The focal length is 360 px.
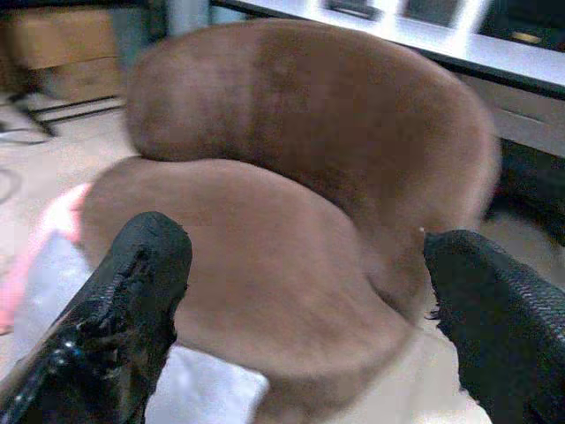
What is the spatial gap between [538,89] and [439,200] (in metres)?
0.47

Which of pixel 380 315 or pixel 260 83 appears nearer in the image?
pixel 380 315

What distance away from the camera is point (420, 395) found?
924mm

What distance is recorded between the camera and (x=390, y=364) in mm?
642

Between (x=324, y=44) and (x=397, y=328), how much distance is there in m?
0.67

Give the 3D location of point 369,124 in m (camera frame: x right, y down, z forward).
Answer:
(0.196, -0.188, 0.803)

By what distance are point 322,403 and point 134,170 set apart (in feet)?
2.15

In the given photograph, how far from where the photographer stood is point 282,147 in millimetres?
932

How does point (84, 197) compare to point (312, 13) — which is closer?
point (84, 197)

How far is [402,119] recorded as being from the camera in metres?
0.75

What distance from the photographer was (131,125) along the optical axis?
897 mm

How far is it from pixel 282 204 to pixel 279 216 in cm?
5.4

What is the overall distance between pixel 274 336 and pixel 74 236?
477 millimetres

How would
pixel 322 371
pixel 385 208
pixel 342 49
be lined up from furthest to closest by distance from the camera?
pixel 342 49 > pixel 385 208 > pixel 322 371

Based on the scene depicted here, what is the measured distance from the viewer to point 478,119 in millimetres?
674

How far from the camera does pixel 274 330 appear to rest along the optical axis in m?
0.56

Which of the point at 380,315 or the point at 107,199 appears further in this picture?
the point at 107,199

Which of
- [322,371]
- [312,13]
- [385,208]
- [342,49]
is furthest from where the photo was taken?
[312,13]

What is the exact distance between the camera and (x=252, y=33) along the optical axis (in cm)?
92.5

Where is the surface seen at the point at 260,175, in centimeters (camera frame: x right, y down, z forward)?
(-5.4, -8.5, 93.7)

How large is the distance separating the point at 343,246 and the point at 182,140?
1.626 feet

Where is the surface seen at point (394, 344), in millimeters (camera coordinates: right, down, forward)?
(195, 237, 624)

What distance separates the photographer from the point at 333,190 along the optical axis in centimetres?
89.0
